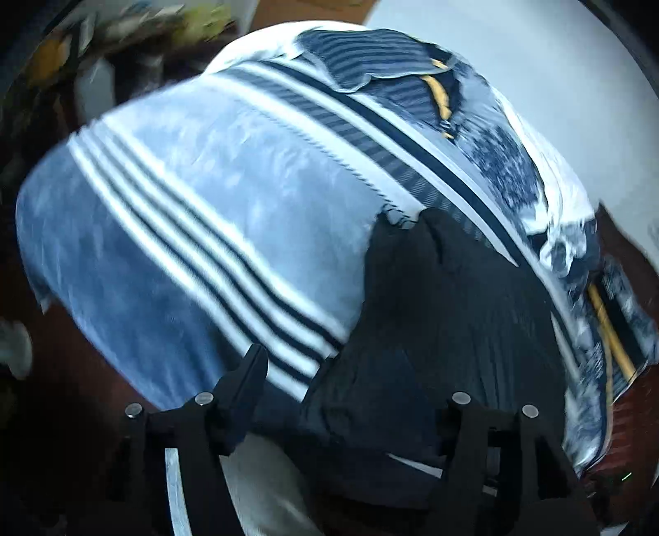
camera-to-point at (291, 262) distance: 29.1 centimetres
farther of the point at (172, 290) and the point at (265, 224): the point at (265, 224)
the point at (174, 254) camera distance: 23.3 centimetres
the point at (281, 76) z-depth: 51.5 centimetres
